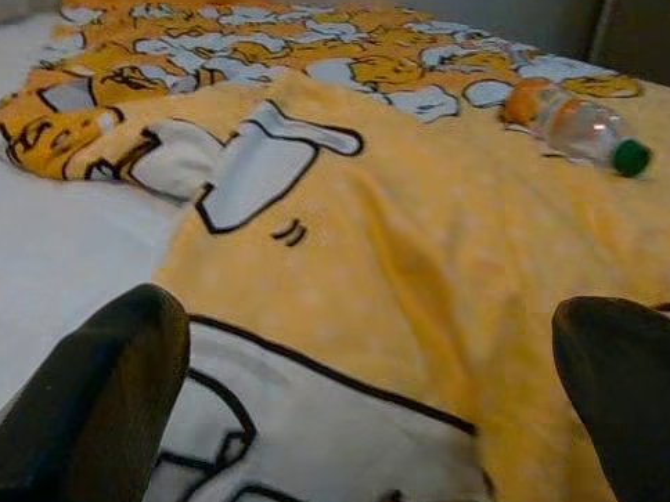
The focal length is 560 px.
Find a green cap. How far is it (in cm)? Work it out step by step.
Position in the image: (630, 158)
Edge pixels: (620, 174), (640, 142)
Size in pixels = sqrt((640 - 620)^2 + (174 - 142)^2) = 38 px
True size ≈ 2.9 cm
Distance = focal length * true size / size in pixels = 560 * 2.9 / 38 = 42.7 cm
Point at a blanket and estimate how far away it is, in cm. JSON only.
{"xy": [375, 440], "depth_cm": 29.9}
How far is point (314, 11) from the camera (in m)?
1.141
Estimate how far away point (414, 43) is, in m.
0.914
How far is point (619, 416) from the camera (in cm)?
8.3
